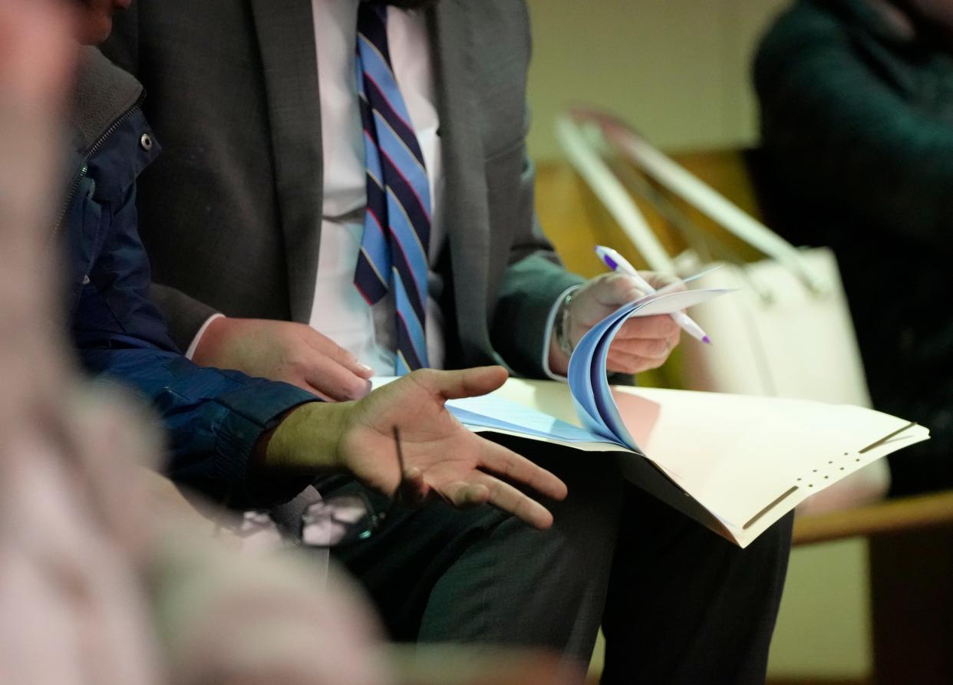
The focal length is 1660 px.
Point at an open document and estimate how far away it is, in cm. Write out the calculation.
Location: (694, 436)
Endpoints: (450, 401), (922, 439)
Span in pixels = sqrt((922 - 450)**2 + (439 - 401)**2) = 474 px
True span ~ 38.5 cm
Distance = focal length * true span / span in pixels = 1660 * 38.5 / 474 = 134.8 cm
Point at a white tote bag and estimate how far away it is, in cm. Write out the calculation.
Location: (763, 307)
Endpoints: (582, 110), (888, 482)
Span in pixels = sqrt((888 - 582)**2 + (482 - 110)**2) = 482 px
True span ~ 60.7 cm
Distance = focal length * true span / span in pixels = 1660 * 60.7 / 482 = 209.0 cm
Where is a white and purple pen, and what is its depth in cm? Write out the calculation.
Location: (648, 290)
Endpoints: (597, 245), (710, 344)
Span in pixels = sqrt((710 - 597)**2 + (344 - 245)**2) = 150 px
True span ~ 13.2 cm
Distance = focal length * true span / span in pixels = 1660 * 13.2 / 150 = 146.1 cm
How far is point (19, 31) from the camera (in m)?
0.82
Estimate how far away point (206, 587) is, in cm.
82.6
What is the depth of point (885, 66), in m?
2.26
